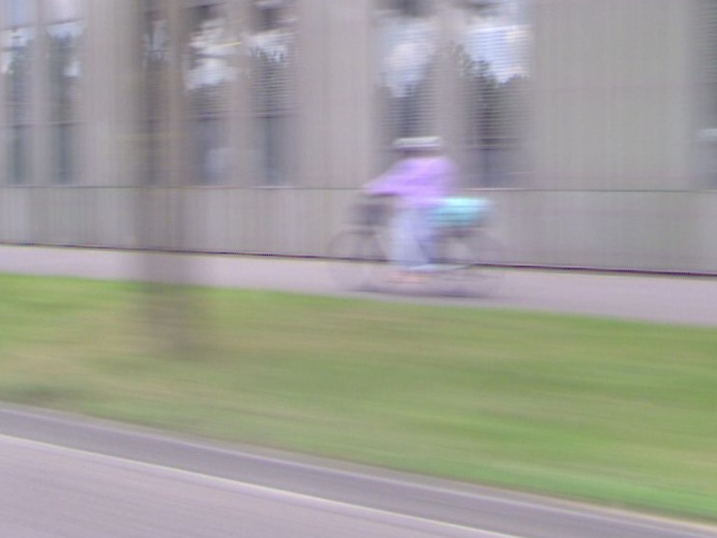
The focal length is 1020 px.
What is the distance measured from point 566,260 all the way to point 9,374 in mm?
7790

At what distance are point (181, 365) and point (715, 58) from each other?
307 inches

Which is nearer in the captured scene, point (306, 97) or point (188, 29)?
point (306, 97)

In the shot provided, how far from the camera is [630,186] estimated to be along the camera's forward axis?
1250cm

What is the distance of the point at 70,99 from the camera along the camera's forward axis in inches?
742

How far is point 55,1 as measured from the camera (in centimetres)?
1866

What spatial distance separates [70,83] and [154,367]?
1282 centimetres

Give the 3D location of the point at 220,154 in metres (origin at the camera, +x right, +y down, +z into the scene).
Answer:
(-2.20, -1.80, 16.62)

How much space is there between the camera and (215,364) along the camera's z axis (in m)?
7.51

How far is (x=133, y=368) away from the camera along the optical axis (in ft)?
23.7

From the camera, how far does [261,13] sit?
1607cm

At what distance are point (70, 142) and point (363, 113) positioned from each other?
6530 millimetres

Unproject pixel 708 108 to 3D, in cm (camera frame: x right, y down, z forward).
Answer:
(423, -185, 1185)

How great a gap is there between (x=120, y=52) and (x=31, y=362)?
1107 cm

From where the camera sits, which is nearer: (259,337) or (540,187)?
(259,337)

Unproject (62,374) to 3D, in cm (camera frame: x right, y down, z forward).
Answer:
(-202, 68, 729)

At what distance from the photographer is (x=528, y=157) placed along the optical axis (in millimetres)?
13321

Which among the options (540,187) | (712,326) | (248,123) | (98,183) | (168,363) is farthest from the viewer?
(98,183)

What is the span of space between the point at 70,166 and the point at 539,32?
953 cm

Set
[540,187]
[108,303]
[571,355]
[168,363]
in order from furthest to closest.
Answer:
[540,187]
[108,303]
[571,355]
[168,363]

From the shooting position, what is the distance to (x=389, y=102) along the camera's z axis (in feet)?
48.0

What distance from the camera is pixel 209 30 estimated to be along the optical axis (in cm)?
1685
